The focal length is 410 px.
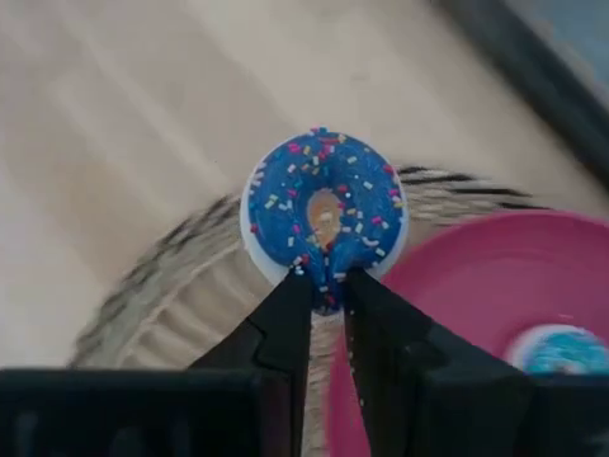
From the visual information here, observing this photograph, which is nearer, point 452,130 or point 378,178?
point 378,178

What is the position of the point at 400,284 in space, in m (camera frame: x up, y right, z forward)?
(-0.028, 0.047, 0.204)

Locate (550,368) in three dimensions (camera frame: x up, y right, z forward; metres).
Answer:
(-0.068, 0.119, 0.202)

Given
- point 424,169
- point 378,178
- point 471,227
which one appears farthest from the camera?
point 424,169

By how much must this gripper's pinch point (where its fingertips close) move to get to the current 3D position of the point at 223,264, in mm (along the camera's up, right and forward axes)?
(-2, -51, 116)

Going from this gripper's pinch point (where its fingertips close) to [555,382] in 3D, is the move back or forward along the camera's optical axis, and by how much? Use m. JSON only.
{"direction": "back", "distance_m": 0.074}

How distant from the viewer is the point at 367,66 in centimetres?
22.8

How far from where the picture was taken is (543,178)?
22.9 centimetres

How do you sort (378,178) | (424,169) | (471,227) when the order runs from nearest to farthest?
(378,178), (471,227), (424,169)

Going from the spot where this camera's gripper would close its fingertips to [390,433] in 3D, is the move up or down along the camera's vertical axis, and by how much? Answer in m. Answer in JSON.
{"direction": "down", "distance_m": 0.018}

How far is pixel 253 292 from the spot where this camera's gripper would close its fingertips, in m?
0.12

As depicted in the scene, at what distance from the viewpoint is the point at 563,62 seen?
0.696 feet

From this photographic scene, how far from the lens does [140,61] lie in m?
0.23

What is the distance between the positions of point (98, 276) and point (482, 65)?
24.6 centimetres

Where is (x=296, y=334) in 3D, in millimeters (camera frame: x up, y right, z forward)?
(-18, -2, 71)

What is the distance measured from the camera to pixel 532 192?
229mm

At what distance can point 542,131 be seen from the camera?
228 millimetres

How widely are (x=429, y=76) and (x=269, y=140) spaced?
9.5 cm

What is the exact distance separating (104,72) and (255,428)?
0.25 metres

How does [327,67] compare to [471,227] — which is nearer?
[471,227]

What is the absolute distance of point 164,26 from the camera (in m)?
0.23

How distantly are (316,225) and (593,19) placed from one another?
0.23 metres

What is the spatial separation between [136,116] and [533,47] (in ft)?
0.70

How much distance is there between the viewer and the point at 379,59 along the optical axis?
0.23 meters

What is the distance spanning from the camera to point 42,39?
228mm

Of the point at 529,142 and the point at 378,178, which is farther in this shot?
the point at 529,142

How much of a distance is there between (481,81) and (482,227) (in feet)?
0.28
